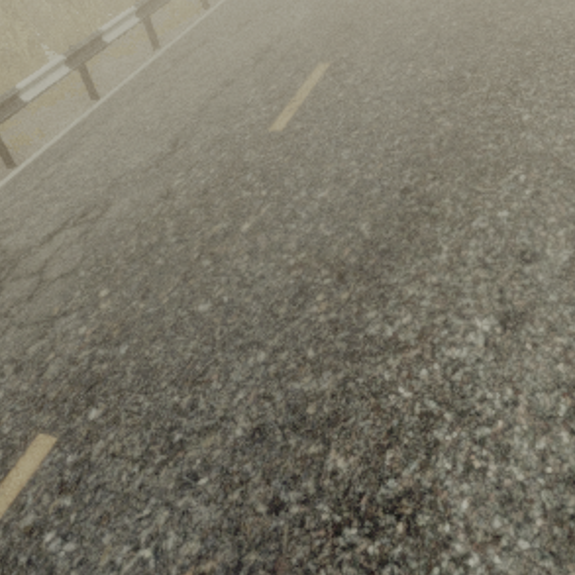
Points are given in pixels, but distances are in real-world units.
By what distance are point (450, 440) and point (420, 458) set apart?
200 millimetres

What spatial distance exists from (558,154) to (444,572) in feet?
12.4

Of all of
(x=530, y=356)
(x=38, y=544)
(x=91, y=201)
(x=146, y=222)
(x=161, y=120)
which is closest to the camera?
(x=38, y=544)

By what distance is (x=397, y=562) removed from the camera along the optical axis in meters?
3.22

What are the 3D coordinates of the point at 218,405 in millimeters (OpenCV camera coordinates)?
(-451, 743, 4158)

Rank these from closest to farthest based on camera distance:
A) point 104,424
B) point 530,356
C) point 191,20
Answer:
1. point 530,356
2. point 104,424
3. point 191,20

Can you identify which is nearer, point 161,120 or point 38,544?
point 38,544

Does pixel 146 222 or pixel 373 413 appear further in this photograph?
pixel 146 222

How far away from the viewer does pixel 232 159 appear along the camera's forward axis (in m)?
6.65

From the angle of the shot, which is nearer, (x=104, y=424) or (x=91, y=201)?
(x=104, y=424)

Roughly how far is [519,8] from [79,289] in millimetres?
6641

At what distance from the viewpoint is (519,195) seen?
515 centimetres

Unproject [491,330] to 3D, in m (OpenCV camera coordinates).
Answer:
(1.32, 0.26, 4.16)

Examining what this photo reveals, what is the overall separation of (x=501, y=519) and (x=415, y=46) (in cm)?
626

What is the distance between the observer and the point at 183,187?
6457 millimetres

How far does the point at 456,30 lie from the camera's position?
7.93 meters

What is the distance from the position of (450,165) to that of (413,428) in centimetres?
281

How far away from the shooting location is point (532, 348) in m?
4.00

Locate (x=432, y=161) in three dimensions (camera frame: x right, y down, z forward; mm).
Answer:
(1338, -1184, 5759)

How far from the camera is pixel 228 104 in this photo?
25.7 ft

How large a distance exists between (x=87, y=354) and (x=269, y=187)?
2.35 metres

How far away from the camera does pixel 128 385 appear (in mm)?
4469

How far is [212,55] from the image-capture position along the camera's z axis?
9.54 m
